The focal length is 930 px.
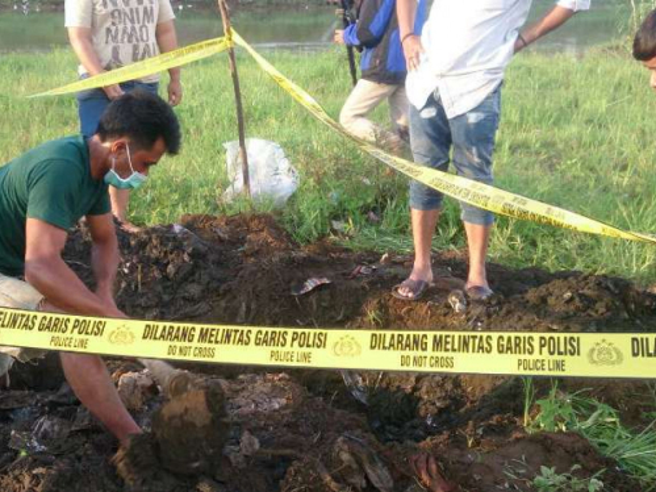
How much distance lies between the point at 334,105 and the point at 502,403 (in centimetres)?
612

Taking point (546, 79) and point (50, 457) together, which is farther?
point (546, 79)

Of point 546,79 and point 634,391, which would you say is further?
point 546,79

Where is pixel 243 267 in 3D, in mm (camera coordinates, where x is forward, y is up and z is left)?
(4863, -113, 439)

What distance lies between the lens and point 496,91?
4200 mm

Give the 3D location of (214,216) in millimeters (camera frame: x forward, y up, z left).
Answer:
(5776, 183, 701)

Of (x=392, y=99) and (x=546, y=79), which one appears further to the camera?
(x=546, y=79)

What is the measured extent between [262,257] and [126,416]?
6.56 feet

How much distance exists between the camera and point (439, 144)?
14.4 ft

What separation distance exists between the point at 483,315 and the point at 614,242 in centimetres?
140

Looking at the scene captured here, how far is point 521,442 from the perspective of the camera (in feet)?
10.8

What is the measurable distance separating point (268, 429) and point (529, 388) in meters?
1.08

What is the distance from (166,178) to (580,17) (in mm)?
20888

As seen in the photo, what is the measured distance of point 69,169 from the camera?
315 cm

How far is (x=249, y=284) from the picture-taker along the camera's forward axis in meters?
4.66

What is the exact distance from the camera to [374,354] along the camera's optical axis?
2711 millimetres

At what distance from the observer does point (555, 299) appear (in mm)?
4248

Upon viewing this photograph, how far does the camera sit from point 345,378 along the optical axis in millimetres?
4234

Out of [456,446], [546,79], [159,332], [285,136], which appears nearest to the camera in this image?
[159,332]

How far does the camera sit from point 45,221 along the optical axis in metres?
3.06

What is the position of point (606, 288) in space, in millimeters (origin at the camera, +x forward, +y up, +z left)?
(4346, -199, -1299)

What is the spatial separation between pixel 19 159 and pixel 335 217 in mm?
2916

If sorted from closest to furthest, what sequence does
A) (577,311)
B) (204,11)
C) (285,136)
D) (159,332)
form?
(159,332), (577,311), (285,136), (204,11)
